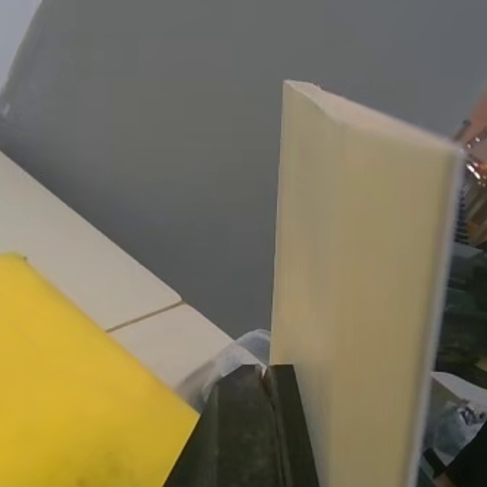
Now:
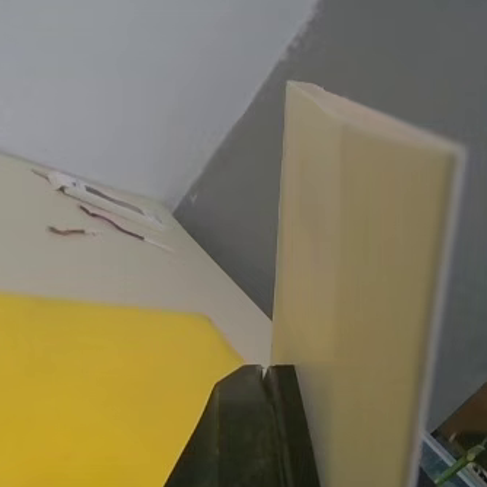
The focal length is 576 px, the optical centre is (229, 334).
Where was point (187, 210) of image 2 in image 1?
[0, 127]
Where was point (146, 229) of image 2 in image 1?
out of view
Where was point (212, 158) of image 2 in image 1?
[18, 58]
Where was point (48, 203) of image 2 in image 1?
out of view
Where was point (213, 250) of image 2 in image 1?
[41, 168]
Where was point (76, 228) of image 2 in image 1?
out of view
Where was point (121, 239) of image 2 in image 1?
out of view
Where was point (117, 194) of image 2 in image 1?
out of view
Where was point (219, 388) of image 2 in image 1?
on the gripper
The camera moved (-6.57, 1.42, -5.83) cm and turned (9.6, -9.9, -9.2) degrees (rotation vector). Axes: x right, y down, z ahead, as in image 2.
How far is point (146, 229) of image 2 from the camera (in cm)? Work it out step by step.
Same point in image 1: out of view, so can't triangulate
Depth ≈ 78.0 cm
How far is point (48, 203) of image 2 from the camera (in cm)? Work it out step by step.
Same point in image 1: out of view, so can't triangulate
Depth ≈ 63.4 cm
